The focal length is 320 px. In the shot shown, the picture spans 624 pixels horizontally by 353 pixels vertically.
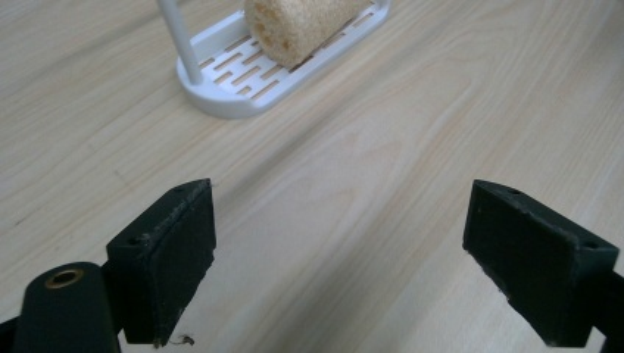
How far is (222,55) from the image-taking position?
0.695ft

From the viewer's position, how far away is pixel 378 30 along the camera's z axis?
0.23 meters

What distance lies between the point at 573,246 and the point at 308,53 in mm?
167

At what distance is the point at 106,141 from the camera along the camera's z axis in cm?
18.0

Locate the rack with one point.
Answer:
(242, 88)

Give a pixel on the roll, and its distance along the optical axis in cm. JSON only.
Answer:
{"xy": [293, 25], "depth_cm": 18.0}

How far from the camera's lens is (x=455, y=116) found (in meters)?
0.19

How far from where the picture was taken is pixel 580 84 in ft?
0.68

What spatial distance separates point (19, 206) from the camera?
161 mm

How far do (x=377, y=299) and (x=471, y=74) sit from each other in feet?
0.52

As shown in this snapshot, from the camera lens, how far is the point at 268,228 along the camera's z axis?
15.7cm

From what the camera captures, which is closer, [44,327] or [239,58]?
[44,327]

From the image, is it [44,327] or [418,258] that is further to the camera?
[418,258]

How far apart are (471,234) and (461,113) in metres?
0.12

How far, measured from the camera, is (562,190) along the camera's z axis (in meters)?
0.17

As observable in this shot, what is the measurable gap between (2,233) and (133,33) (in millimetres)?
148

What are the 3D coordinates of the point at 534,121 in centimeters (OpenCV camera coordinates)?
(13.5, -3.4, 19.1)

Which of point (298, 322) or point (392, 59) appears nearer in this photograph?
point (298, 322)

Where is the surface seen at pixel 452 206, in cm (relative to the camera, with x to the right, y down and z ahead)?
(7.2, 1.5, 16.4)
